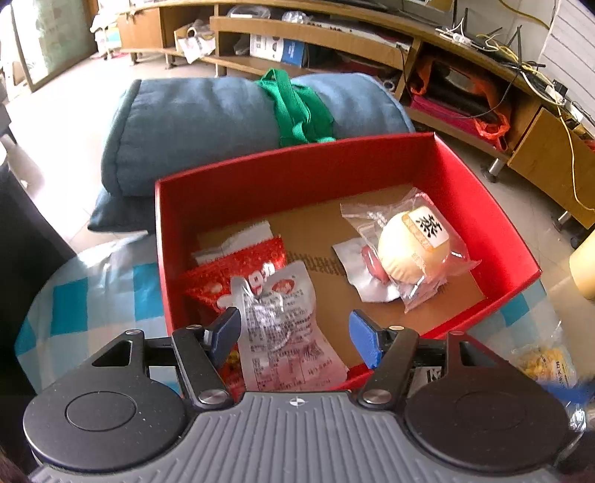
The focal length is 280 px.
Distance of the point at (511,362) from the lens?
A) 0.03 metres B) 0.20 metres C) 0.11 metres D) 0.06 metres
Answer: B)
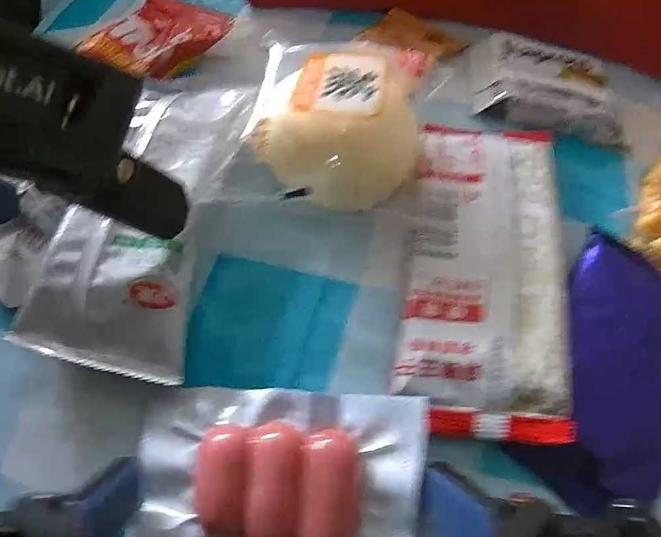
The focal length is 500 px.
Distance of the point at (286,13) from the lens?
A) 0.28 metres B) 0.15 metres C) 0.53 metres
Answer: A)
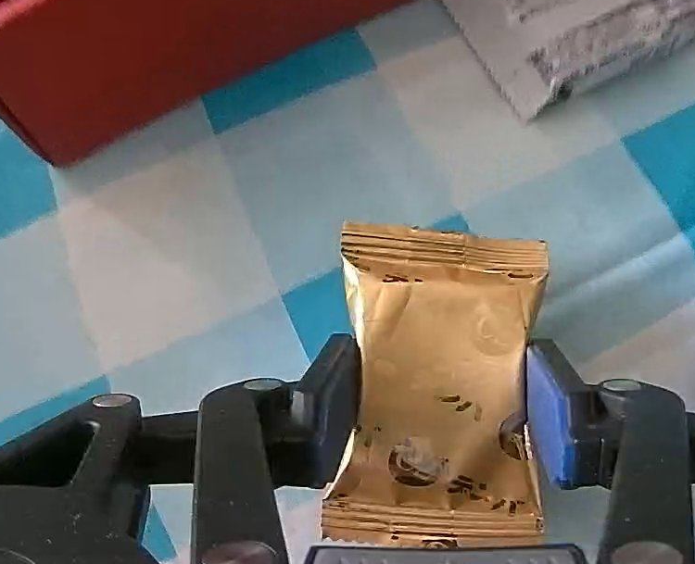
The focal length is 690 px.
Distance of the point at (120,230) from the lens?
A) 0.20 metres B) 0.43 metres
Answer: A)
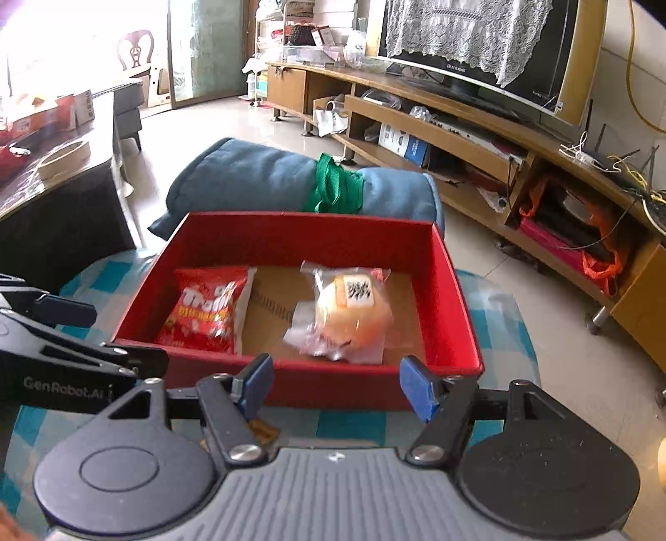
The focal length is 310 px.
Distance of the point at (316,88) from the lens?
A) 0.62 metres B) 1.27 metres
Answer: B)
